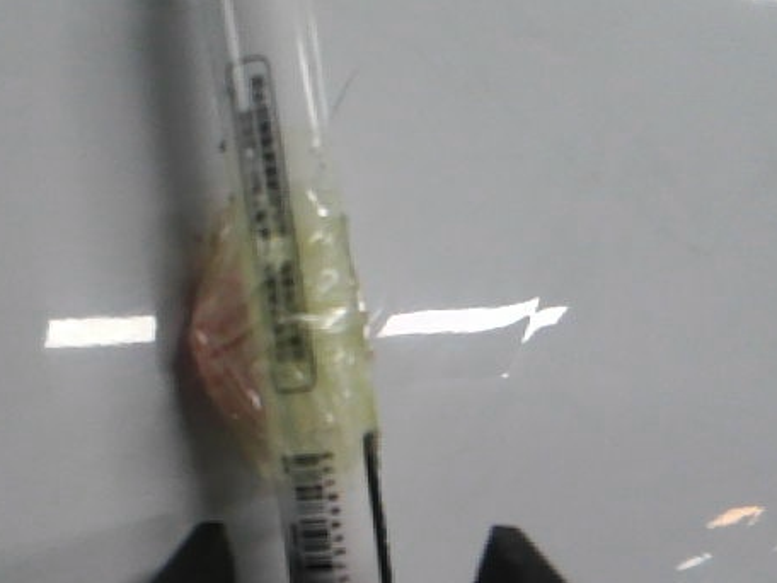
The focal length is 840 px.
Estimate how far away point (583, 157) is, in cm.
17.6
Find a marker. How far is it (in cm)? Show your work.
Location: (309, 319)
Opposite edges: (258, 385), (370, 366)
Apparent size = √((370 − 258)² + (385 − 366)²) = 114 px
Real size ≈ 1.6 cm
Depth = focal length × real size ÷ apparent size = 840 × 1.6 ÷ 114 = 11.8 cm
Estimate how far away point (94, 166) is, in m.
0.125
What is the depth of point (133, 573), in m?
0.129
